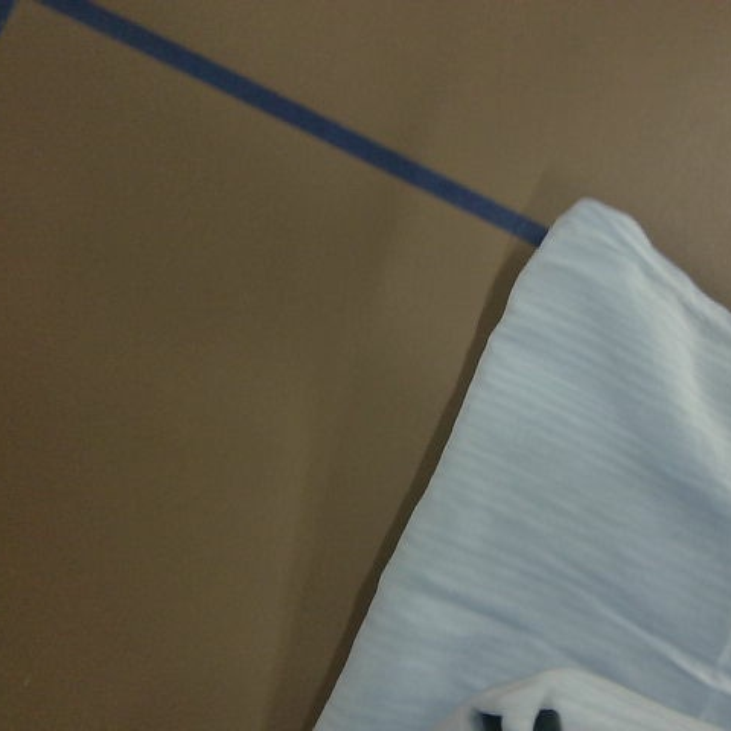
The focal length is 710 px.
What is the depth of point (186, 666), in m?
0.277
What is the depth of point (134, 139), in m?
0.290
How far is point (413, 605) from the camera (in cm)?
29.2
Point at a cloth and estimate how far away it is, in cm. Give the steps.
Position in the image: (678, 506)
Endpoints: (637, 226), (637, 692)
Span in pixels = 692 - 226 = 466 px
Actual span ≈ 20.0 cm
Distance = focal length · actual span / span in pixels = 710 · 20.0 / 466 = 30.5 cm
